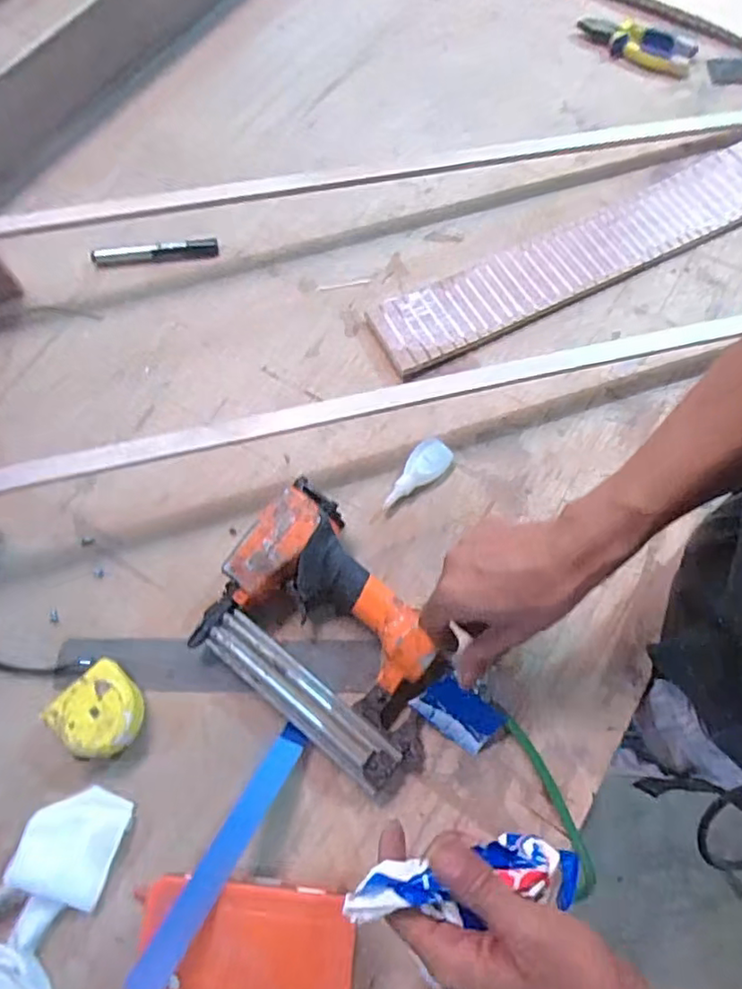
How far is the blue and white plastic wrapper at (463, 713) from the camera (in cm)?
50.4
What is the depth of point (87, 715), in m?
0.485
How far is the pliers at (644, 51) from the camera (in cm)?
79.8
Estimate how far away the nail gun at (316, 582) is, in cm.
51.3
